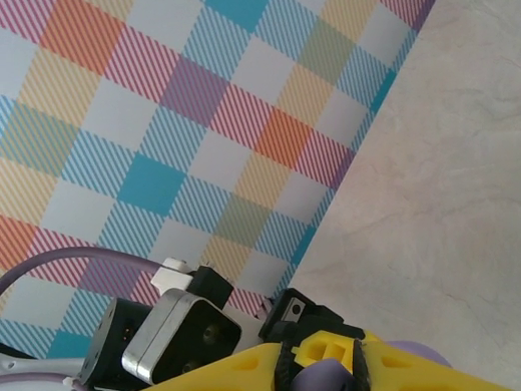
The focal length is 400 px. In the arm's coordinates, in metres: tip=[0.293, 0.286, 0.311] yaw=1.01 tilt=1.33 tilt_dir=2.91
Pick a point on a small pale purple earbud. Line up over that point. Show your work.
Small pale purple earbud: at (322, 390)
Going straight down, the gripper lands at: (320, 362)
Error right in the picture ≈ 0.003 m
Error up in the picture ≈ -0.007 m
Picture right, in the arm's axes = (cos(yaw), sin(yaw)) = (cos(1.01), sin(1.01)) = (0.532, 0.847)
Picture up, in the arm's axes = (-sin(yaw), cos(yaw)) = (-0.847, 0.532)
Move = error right · picture right + error up · picture up = 0.003 · (0.532, 0.847) + (-0.007) · (-0.847, 0.532) = (0.008, -0.001) m
Goal = tip + move = (0.293, 0.286) + (0.008, -0.001) = (0.301, 0.285) m
Distance to move = √(0.008² + (-0.001)²) = 0.008 m
Lined up before the move (within 0.02 m)? 0.008 < 0.02, so yes
